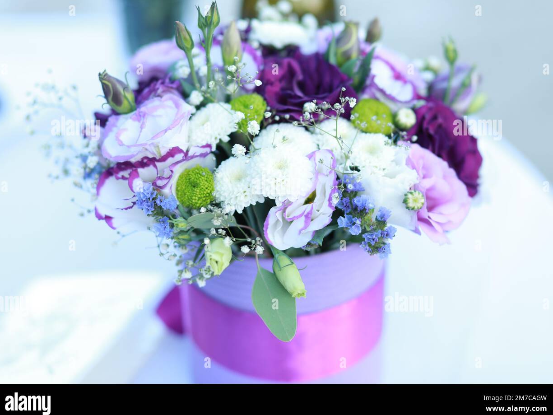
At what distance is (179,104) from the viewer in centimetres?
50

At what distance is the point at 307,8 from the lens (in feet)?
3.84

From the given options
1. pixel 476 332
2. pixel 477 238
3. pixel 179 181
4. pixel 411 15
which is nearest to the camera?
pixel 179 181

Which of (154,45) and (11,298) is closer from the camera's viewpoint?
(154,45)

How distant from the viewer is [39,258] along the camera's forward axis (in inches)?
35.6

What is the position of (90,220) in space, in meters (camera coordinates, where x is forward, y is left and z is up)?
(1.00, 0.33, -0.02)

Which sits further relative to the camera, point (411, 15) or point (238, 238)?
point (411, 15)

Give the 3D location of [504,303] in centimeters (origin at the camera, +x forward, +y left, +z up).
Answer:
(79, -32, -13)

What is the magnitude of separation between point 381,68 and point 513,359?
0.41 m

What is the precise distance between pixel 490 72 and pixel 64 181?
207 cm

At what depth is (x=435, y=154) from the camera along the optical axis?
1.83ft

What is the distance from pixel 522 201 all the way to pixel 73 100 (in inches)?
37.1

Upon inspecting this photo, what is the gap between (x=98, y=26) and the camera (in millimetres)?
1497

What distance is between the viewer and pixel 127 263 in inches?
35.3

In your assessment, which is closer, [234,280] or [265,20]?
[234,280]

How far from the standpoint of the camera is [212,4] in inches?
19.1

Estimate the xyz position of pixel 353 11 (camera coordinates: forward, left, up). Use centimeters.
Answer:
(290, -40, 102)

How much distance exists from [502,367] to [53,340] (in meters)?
0.58

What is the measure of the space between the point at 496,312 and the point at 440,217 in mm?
349

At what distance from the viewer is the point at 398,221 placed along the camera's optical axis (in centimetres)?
50

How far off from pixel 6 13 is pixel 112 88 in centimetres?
297

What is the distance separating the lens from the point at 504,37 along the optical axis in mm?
2711

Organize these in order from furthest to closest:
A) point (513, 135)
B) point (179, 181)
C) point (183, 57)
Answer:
point (513, 135) > point (183, 57) > point (179, 181)
